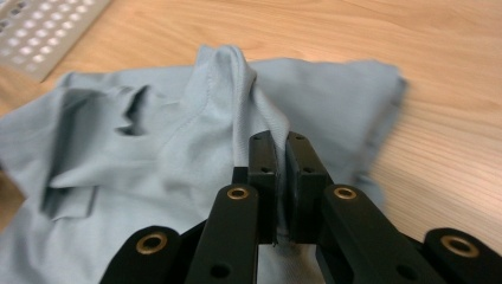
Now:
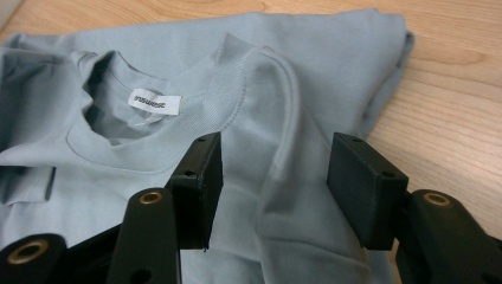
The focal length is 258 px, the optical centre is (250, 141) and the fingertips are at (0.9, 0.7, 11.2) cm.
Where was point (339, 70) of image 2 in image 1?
[346, 105]
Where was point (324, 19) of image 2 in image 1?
[337, 66]
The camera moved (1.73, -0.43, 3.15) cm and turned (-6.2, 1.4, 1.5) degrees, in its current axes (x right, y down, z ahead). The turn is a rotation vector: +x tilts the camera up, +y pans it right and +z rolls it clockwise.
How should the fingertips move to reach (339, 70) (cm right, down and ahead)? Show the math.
Same point in image 1: (346, 105)
Lens distortion: small
Corrected for the turn = (346, 105) rotated by (6.2, -1.4, -1.5) degrees = (340, 74)
Disparity in y = 74 - 70 = 4 px, too small to triangulate
Depth ≈ 13.0 cm
Right of the camera = (x - centre x) × depth / focal length = (339 - 250) × 13.0 / 258 = 4.5 cm
Down from the camera = (y - centre y) × depth / focal length = (70 - 141) × 13.0 / 258 = -3.6 cm
Offset = (right, down, depth) - fingertips = (4.5, -3.6, 13.0) - (0.9, 0.7, 11.2) = (3.6, -4.3, 1.8) cm
Between the fingers? no
